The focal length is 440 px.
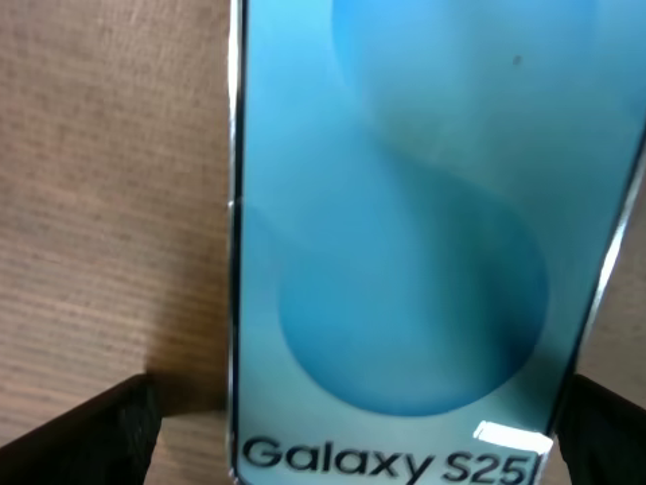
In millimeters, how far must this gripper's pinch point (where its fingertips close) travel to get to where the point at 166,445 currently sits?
49

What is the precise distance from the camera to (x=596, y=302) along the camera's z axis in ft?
0.29

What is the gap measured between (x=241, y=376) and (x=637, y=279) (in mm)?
85

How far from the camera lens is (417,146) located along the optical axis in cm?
6.9

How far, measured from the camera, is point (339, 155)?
0.07 m

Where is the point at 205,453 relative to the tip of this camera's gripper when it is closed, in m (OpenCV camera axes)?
(-0.036, 0.017, 0.013)

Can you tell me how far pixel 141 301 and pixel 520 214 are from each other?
77mm

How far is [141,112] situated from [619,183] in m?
0.09

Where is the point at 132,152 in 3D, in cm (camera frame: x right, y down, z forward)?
(-3.6, -1.7, 8.5)

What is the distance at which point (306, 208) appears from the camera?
0.07 m

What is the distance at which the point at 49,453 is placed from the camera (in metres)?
0.07

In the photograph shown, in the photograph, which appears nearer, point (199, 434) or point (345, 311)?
point (345, 311)

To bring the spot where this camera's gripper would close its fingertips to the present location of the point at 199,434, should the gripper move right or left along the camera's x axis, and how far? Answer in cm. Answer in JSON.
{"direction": "left", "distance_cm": 3.7}

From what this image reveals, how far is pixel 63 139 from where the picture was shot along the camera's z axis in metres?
0.09

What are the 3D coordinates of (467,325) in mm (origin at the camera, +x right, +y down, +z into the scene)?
(27, 15, 78)

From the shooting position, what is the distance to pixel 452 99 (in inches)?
2.61

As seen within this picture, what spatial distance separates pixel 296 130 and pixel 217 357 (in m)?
0.06

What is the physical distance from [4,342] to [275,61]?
86mm

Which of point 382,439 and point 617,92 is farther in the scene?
point 382,439

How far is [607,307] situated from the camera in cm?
9.0

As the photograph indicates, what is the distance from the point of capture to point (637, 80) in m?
0.06

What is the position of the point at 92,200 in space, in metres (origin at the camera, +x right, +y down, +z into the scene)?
(-0.045, -0.008, 0.089)

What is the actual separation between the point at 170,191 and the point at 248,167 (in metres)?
0.02
